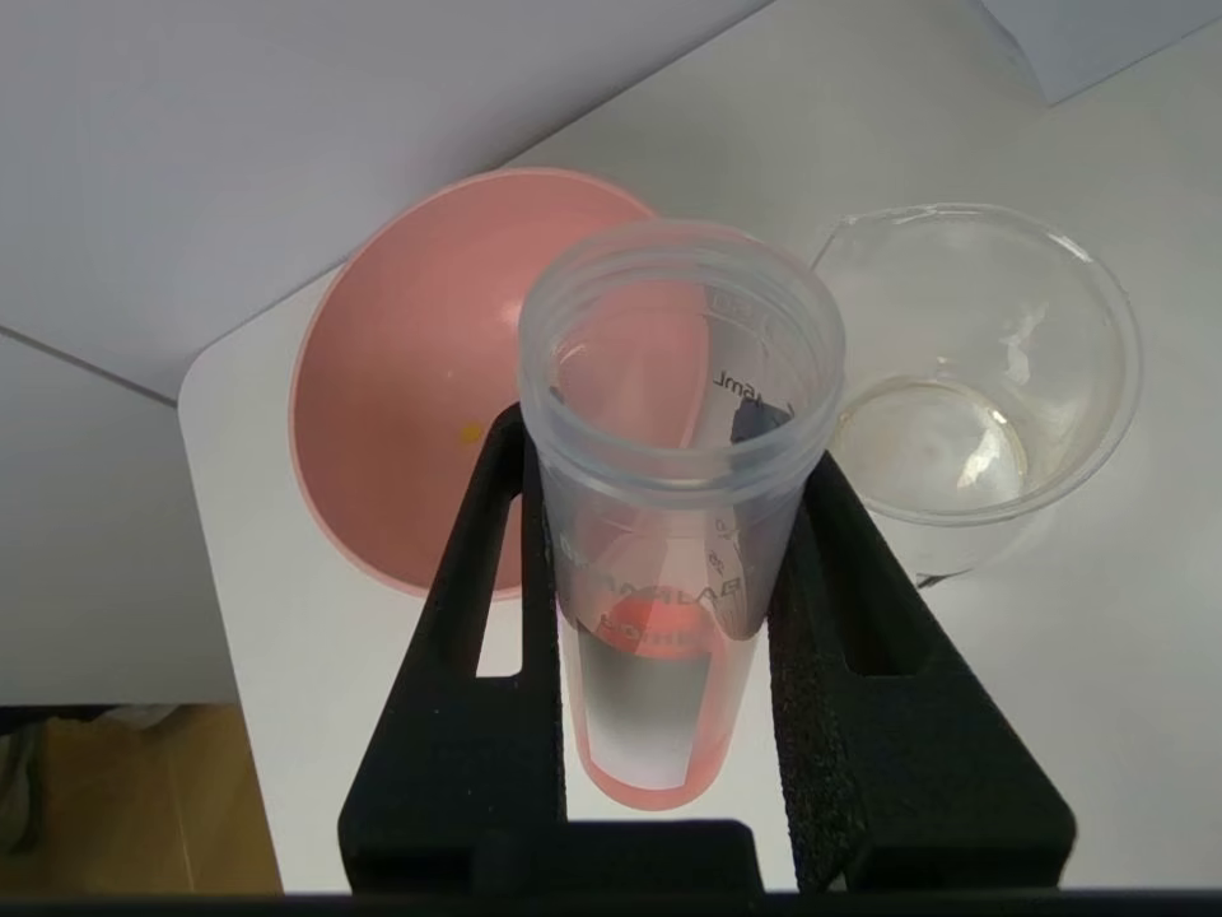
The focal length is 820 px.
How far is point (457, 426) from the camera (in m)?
0.335
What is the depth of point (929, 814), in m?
0.064
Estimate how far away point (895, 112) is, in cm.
32.7
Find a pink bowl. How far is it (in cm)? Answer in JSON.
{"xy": [406, 364], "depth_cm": 32.3}
